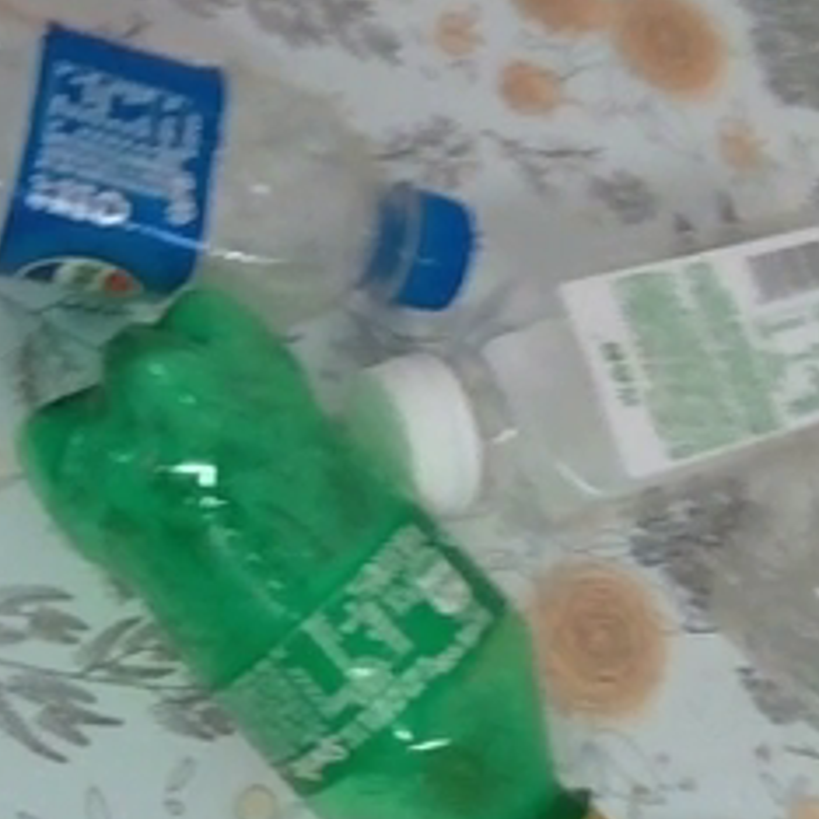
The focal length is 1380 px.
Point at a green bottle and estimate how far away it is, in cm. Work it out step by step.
Position in the image: (358, 649)
Opposite edges: (242, 732), (453, 543)
Span in pixels = sqrt((453 - 242)^2 + (732 - 543)^2) = 283 px
Physical span ≈ 5.8 cm
Depth = focal length * physical span / span in pixels = 1380 * 5.8 / 283 = 28.3 cm
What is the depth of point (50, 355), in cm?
32.8
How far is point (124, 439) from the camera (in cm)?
27.9
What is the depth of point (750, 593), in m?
0.365
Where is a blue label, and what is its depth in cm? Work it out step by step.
Position in the image: (127, 124)
Opposite edges: (88, 293), (144, 54)
Span in pixels = sqrt((144 - 88)^2 + (293 - 54)^2) = 245 px
Physical span ≈ 5.4 cm
Depth = focal length * physical span / span in pixels = 1380 * 5.4 / 245 = 30.4 cm
